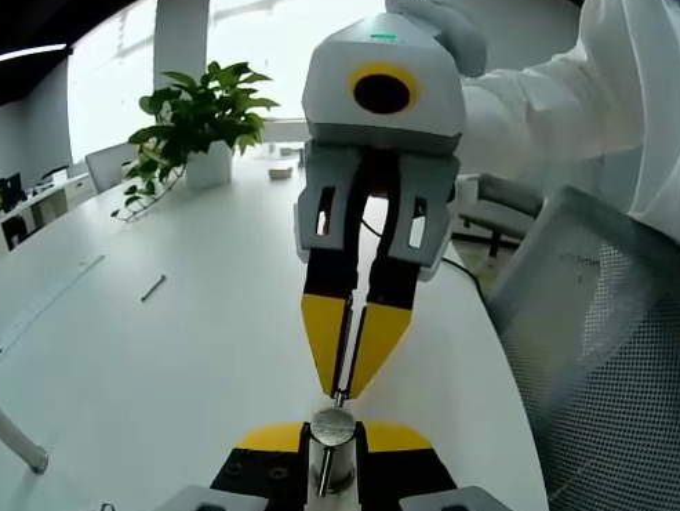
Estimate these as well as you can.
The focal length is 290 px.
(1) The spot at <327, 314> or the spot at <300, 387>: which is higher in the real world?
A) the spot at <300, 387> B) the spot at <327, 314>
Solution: B)
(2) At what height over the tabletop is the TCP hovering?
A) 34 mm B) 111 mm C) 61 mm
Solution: C)
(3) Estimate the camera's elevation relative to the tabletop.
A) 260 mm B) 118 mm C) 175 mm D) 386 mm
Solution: C)
